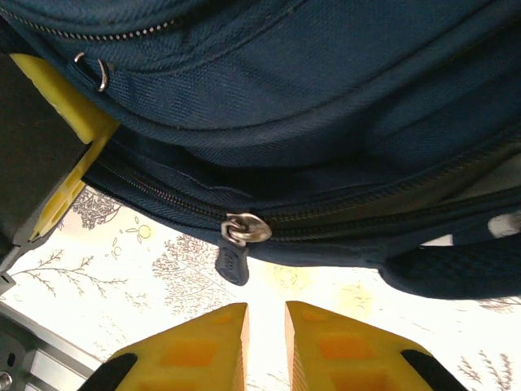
Check the length of the metal zip slider. Answer: Around 1.6cm.
